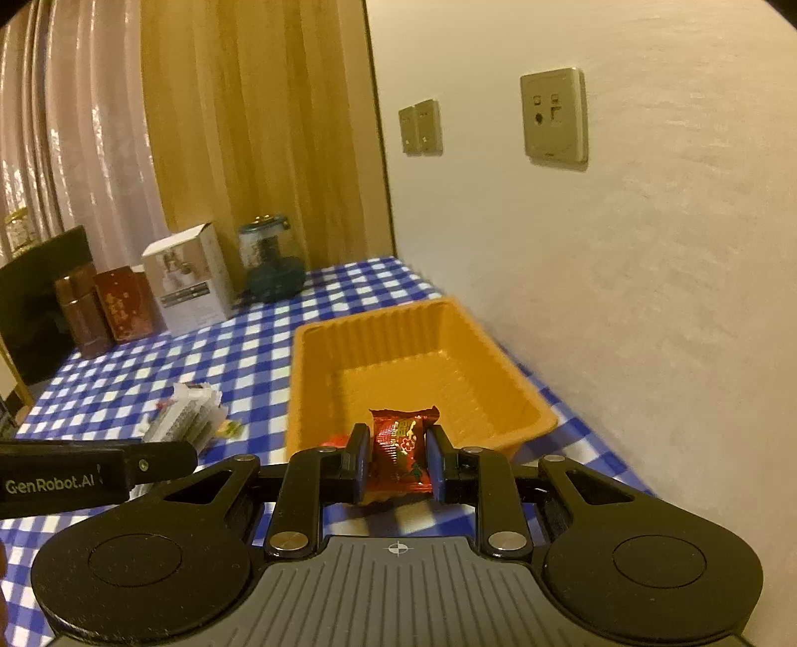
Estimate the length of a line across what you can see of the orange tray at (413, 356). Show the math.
Physical span ≈ 22.6 cm
Edges: (291, 377), (523, 375)
Span in the image = √((523 − 291)² + (377 − 375)²) = 232 px
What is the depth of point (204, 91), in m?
0.57
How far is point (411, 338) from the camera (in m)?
0.49
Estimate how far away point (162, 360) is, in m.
0.58
